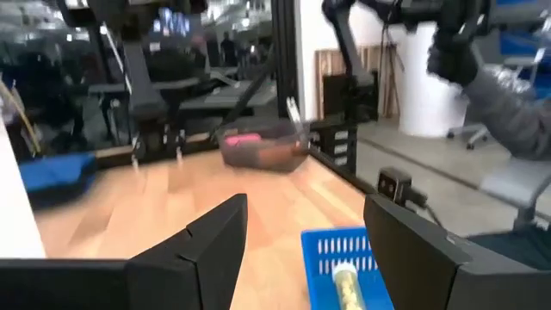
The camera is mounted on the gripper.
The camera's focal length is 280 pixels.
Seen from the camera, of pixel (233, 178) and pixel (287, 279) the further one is pixel (233, 178).
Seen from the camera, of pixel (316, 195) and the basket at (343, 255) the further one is pixel (316, 195).
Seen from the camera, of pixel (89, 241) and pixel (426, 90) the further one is pixel (426, 90).
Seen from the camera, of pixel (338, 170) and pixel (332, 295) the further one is pixel (338, 170).
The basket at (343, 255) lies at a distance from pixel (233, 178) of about 36 cm.
